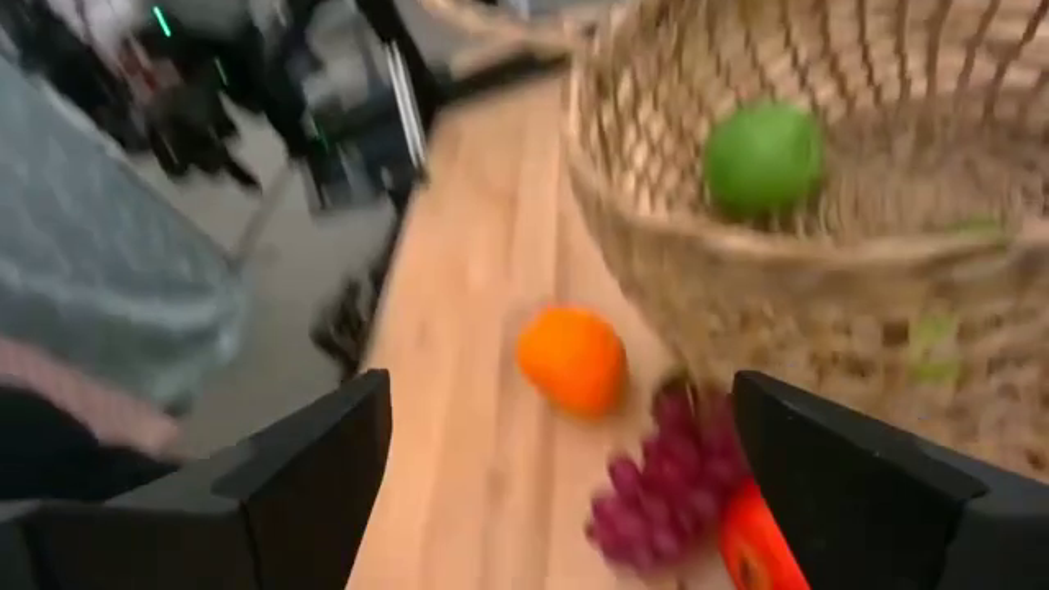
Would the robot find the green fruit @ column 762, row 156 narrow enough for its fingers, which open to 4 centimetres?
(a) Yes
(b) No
b
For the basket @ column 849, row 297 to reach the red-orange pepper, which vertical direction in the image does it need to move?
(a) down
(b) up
a
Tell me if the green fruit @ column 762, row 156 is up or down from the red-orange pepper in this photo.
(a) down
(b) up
b
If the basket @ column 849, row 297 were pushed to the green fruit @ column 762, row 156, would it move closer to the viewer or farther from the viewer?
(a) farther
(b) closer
a
